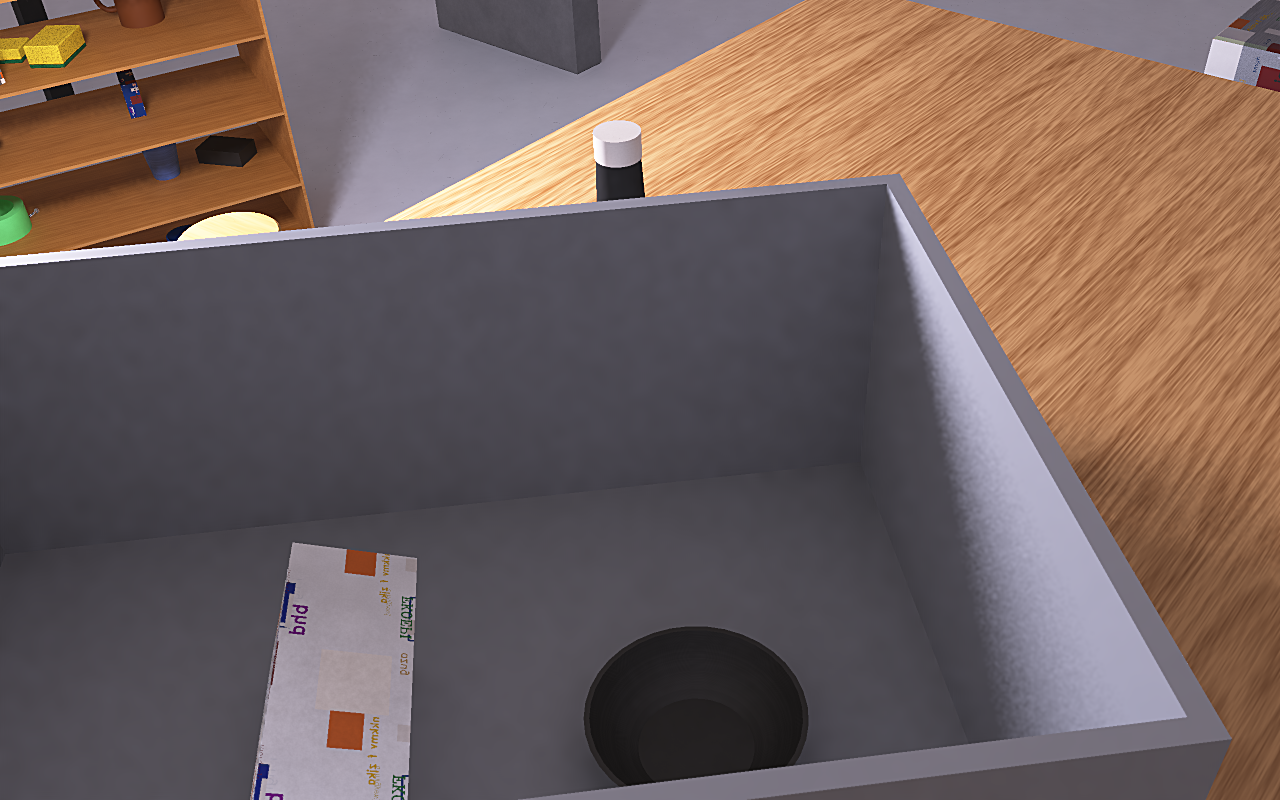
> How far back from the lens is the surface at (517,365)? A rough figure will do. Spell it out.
Seventy-six centimetres
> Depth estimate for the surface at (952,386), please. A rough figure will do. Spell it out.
Sixty-three centimetres
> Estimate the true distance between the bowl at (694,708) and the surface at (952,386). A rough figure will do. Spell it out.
Twenty-three centimetres
